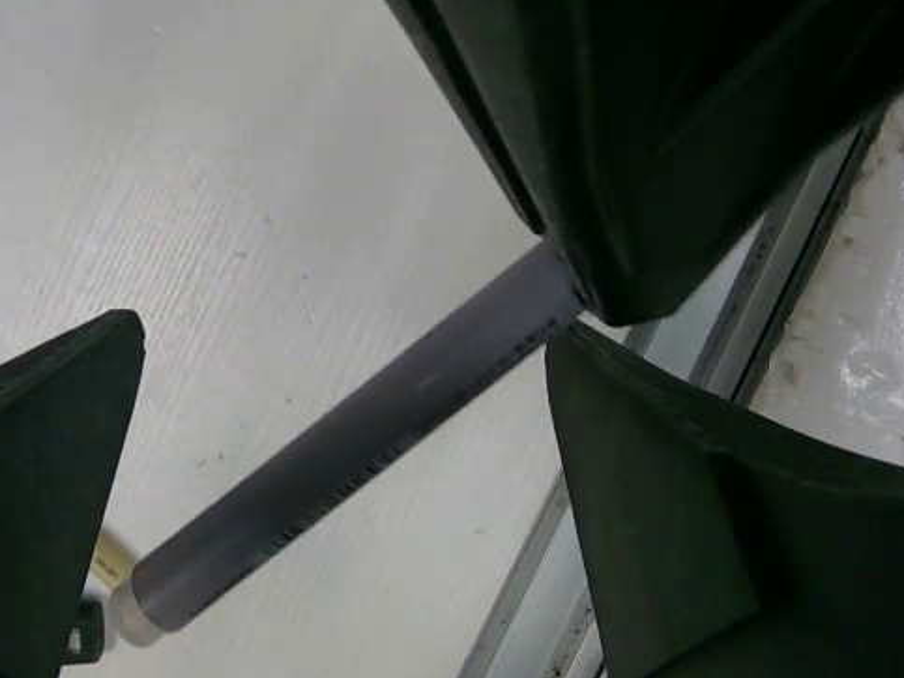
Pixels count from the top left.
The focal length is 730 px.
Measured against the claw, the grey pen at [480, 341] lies right.
